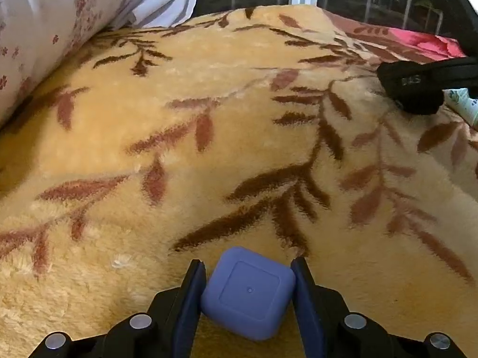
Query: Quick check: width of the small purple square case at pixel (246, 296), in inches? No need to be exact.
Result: 1
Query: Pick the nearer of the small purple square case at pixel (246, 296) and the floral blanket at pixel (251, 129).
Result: small purple square case
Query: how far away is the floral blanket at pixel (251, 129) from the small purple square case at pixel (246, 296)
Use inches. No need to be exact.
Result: 6
